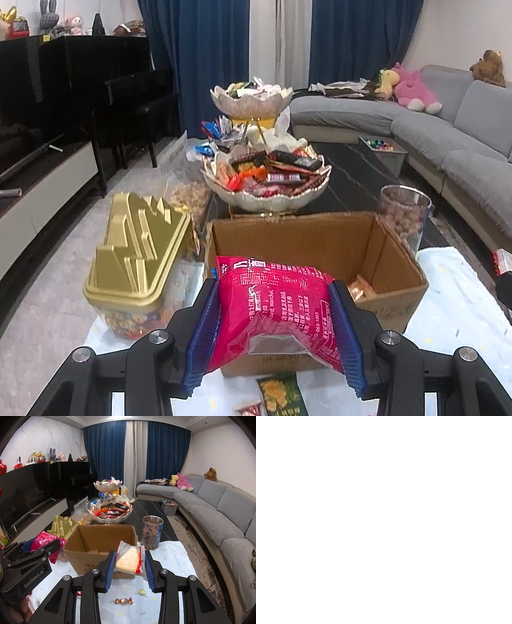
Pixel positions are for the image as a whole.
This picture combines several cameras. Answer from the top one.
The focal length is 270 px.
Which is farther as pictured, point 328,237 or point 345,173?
point 345,173

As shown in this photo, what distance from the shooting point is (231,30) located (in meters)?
2.123

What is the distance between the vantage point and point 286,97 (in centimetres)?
57.5

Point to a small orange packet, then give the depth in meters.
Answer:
(362, 287), 0.373 meters

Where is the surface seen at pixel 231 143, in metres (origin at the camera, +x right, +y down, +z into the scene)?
(-0.087, -0.222, 0.919)

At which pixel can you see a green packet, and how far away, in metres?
[284,404], 0.263 metres

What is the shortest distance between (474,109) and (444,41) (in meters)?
1.120

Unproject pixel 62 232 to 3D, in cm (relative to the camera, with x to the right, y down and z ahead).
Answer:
(-109.8, 12.7, 126.2)

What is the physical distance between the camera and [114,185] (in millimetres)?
1795

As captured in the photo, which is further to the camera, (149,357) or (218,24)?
(218,24)

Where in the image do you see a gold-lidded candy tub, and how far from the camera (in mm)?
(135,261), 318 mm

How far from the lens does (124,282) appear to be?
303 millimetres

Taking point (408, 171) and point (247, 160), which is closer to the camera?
point (247, 160)

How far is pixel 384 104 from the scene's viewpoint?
6.365 feet

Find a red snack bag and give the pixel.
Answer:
(278, 306)

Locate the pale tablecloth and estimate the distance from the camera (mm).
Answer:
[455, 315], 351 mm

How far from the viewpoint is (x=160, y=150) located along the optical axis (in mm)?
2354

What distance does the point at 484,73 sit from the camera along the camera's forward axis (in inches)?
52.55

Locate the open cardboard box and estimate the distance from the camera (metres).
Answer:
(393, 266), 0.319 metres

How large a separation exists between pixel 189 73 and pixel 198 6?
68.0 cm

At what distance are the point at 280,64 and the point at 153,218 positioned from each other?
7.840ft

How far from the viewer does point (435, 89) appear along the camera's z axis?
1.912 m

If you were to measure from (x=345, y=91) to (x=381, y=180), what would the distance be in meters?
1.439
